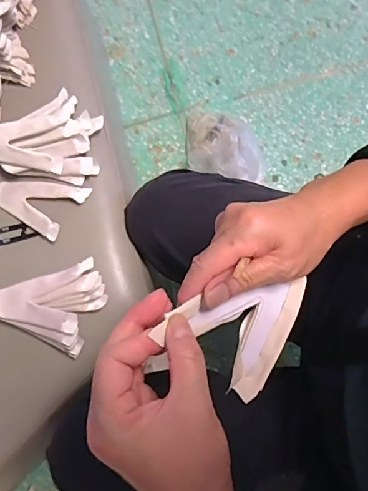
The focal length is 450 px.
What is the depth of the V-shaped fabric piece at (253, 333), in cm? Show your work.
Opposite edges: (147, 334), (289, 334)
True span ≈ 9.3 cm
Span in pixels = 289 - 147 = 142 px
Distance = focal length × true span / span in pixels = 450 × 9.3 / 142 = 29.5 cm
